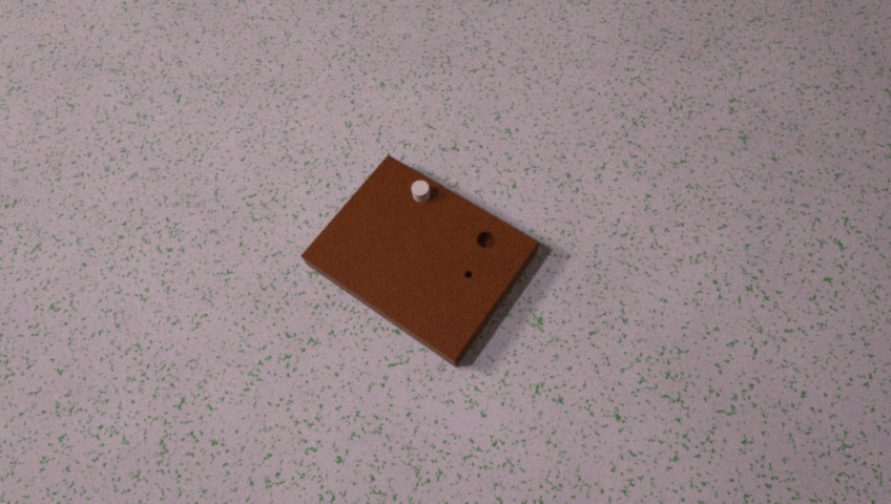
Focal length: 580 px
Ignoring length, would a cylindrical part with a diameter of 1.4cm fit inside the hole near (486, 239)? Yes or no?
No

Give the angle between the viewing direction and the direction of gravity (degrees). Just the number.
25

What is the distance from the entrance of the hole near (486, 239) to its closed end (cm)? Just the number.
0.7

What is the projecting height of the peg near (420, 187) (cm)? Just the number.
0.8

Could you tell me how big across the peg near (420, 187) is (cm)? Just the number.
0.9

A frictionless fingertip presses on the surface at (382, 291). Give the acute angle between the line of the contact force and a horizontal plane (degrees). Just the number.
90

